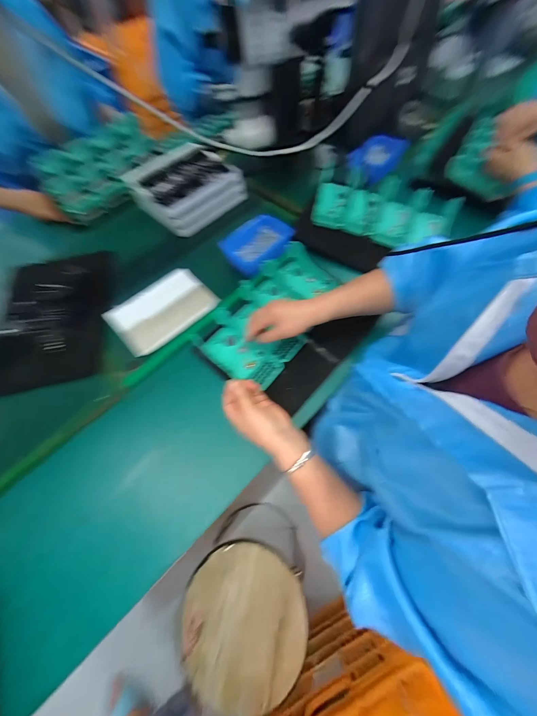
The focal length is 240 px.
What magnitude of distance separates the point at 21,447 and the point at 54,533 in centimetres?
15.6

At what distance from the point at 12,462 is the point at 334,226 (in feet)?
2.63

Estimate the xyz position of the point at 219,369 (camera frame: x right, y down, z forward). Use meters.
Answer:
(-0.094, 0.021, 0.452)

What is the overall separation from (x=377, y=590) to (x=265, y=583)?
439 millimetres

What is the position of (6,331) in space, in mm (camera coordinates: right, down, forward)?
(-552, -55, 497)

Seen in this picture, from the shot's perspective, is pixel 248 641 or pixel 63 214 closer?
pixel 248 641

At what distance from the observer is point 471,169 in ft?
2.06

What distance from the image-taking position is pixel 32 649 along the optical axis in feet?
0.98

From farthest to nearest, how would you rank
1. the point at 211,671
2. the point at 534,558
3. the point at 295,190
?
the point at 295,190
the point at 211,671
the point at 534,558

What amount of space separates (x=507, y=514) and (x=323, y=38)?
1.08 metres

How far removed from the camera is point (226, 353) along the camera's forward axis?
48.1 cm

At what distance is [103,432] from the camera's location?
1.474ft

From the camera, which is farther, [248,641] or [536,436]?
[248,641]

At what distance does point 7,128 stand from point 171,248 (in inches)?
24.95

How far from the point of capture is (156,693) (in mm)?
767

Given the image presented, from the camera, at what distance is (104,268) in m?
0.60

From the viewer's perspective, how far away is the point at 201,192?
57.8cm

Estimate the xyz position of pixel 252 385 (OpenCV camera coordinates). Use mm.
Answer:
(-25, 42, 369)

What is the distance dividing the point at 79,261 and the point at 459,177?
1003mm

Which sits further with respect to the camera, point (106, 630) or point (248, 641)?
point (248, 641)

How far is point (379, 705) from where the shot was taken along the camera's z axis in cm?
48.2

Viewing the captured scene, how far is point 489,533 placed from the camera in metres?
0.15

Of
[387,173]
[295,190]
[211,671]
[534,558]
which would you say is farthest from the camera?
[295,190]
